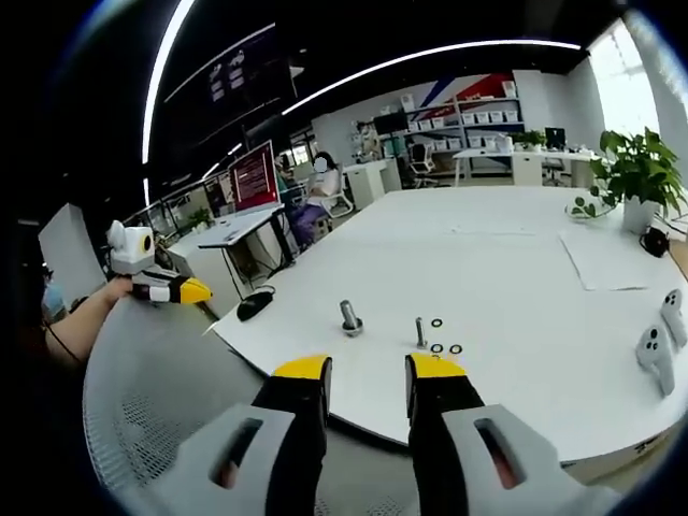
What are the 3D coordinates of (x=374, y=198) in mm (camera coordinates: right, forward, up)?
(246, 3769, 981)

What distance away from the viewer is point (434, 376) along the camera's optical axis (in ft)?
0.26

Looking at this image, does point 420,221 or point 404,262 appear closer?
point 404,262

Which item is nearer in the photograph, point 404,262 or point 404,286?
point 404,286

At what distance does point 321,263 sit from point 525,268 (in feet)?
1.82

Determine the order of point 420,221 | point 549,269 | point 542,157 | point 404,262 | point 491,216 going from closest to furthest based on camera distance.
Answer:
1. point 549,269
2. point 404,262
3. point 491,216
4. point 420,221
5. point 542,157

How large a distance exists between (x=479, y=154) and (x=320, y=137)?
4711 millimetres

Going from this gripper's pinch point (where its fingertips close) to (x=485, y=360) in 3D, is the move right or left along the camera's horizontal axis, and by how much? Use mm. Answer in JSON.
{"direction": "right", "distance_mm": 168}

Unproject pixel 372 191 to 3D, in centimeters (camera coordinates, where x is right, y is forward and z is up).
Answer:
(20.8, 372.3, 108.3)

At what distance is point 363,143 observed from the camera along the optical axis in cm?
460.5

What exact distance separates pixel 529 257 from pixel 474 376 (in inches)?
13.58

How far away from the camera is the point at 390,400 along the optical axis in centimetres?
25.8

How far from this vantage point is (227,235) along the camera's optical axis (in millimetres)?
677

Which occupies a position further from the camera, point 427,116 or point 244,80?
point 427,116

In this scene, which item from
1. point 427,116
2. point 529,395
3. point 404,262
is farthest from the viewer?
point 427,116

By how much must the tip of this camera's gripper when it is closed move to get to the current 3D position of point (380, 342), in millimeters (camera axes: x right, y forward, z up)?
(22, 231, -88)

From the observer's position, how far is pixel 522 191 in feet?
2.71

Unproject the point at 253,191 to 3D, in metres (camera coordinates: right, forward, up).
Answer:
(-0.428, 0.812, 0.257)

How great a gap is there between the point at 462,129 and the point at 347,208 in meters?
3.67

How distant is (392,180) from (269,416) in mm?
4399

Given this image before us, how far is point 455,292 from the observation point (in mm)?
415

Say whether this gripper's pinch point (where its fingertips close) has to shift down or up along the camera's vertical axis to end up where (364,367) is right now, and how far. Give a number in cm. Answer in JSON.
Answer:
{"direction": "down", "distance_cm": 11.5}

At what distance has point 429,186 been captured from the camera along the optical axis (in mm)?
4518

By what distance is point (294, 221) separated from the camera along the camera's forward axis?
232.1cm

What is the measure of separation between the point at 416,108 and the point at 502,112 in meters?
2.12

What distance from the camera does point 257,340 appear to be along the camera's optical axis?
1.412ft

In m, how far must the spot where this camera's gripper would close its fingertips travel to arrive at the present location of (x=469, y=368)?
0.22
